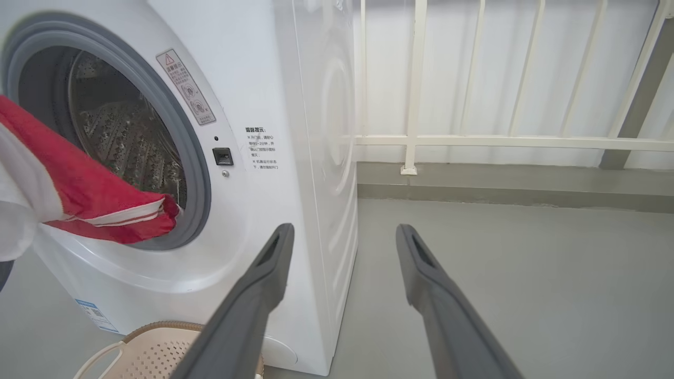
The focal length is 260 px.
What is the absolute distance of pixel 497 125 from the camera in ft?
3.36

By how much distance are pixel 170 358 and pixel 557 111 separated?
1.41m

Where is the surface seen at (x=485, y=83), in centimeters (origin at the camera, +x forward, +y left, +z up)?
(96.7, -58.7, 40.0)

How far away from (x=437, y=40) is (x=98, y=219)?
1092mm

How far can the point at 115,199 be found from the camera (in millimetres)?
293

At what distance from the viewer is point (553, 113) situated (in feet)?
3.15

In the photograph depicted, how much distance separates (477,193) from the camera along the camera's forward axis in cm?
103.8

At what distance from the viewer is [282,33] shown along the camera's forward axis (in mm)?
228

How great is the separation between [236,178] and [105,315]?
1.779 feet

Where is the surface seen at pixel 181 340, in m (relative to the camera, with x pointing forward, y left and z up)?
(0.475, 0.282, -0.286)

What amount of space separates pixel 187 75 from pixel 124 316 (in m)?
0.55

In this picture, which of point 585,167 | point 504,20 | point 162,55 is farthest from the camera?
point 585,167

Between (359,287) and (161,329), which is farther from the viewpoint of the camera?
(359,287)

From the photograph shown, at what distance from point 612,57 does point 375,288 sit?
44.77 inches

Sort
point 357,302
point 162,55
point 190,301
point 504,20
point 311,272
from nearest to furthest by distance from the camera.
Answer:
point 162,55 < point 311,272 < point 190,301 < point 357,302 < point 504,20

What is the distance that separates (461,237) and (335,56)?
714 millimetres

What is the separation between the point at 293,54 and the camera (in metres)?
0.25

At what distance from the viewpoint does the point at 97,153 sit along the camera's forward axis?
0.47 meters

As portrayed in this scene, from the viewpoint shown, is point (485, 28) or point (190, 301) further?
point (485, 28)

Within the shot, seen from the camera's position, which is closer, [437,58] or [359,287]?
[359,287]

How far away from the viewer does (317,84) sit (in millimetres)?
332

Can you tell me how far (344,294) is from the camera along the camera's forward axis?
609 millimetres

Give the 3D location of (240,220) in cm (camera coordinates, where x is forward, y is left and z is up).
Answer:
(34.4, 12.2, -4.3)
